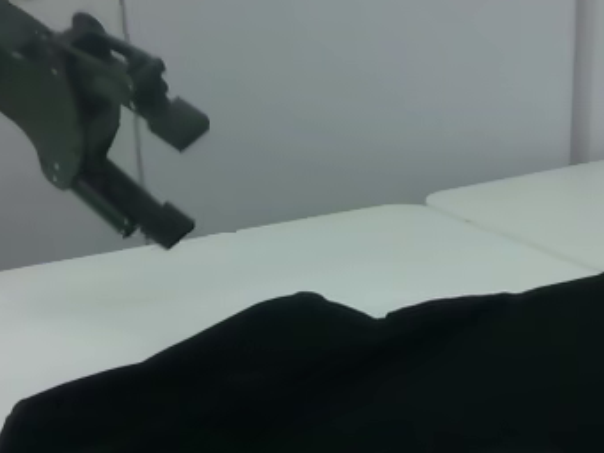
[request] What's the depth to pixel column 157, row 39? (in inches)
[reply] It's 31.3 inches away.
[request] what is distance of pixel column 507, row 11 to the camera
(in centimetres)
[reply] Pixel column 507, row 11 sits about 90.8 centimetres away.
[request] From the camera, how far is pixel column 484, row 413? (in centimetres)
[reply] The depth is 49.7 centimetres.
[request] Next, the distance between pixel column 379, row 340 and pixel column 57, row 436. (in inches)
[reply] I get 6.9 inches.
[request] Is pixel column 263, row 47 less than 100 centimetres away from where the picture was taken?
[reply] yes
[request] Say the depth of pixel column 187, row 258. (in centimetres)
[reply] Depth: 77.4 centimetres.
